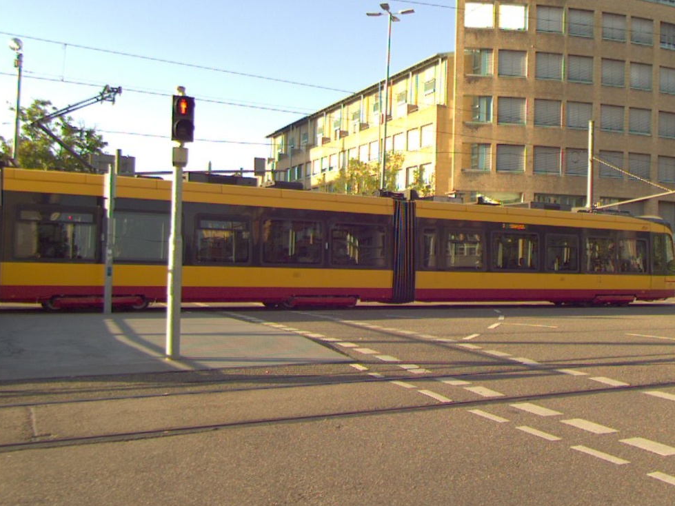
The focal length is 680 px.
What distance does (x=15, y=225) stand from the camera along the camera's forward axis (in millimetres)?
16328

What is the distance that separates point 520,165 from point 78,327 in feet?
148

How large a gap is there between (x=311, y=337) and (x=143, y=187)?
896 centimetres

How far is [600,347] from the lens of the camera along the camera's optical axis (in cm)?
1044

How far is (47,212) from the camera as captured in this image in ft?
54.5

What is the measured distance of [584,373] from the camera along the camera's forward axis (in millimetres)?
8104

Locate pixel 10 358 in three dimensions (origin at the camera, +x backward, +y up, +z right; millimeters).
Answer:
(-8111, -1172, -3748)

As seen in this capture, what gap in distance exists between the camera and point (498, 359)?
913cm

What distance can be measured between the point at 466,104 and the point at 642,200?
18.2m

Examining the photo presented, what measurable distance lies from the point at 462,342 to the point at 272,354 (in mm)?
3223

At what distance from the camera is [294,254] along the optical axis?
19.3 metres

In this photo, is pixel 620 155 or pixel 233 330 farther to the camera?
pixel 620 155

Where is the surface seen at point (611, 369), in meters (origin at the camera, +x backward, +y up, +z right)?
(-8.44, -1.43, 3.48)

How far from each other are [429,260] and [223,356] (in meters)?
13.2

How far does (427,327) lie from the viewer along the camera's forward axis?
1262cm

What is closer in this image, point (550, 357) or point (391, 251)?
point (550, 357)

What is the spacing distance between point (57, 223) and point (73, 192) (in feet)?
2.58

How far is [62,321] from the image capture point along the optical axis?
1169cm

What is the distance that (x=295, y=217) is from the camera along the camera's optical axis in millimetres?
19183

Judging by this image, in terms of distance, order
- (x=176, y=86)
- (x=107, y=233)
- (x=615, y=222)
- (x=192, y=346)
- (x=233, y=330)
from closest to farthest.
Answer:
1. (x=176, y=86)
2. (x=192, y=346)
3. (x=233, y=330)
4. (x=107, y=233)
5. (x=615, y=222)

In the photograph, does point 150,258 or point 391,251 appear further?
point 391,251

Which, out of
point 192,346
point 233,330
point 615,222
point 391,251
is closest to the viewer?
point 192,346

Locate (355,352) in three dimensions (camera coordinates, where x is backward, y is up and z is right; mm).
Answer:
(-9355, -1317, 262)
